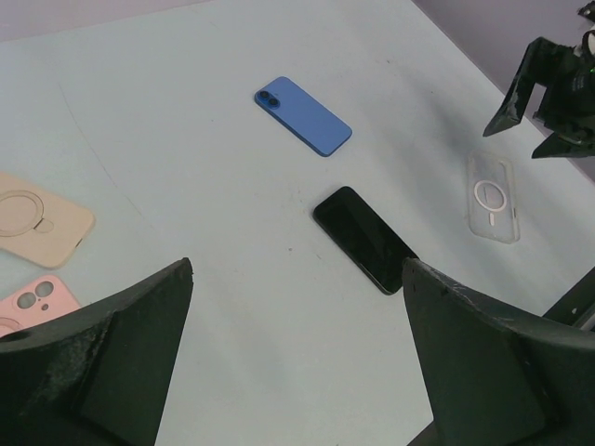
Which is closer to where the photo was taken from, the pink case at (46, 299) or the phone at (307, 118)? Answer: the pink case
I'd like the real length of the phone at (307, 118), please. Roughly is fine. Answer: ~0.14 m
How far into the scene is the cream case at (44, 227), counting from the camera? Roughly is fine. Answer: ~0.39 m
